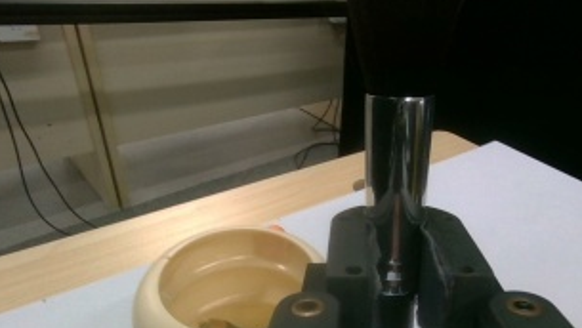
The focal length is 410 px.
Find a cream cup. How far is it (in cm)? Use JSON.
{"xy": [216, 285], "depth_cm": 25.1}
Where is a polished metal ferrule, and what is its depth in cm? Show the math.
Position in the image: (395, 115)
Endpoints: (391, 294), (399, 98)
Apparent span = sqrt((399 - 391)^2 + (294 - 98)^2) = 196 px
Real span: about 4.2 cm
Distance from the camera = focal length * real span / apparent span = 410 * 4.2 / 196 = 8.8 cm
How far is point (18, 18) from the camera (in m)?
0.728
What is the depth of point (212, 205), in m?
0.459
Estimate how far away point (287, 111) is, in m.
1.988
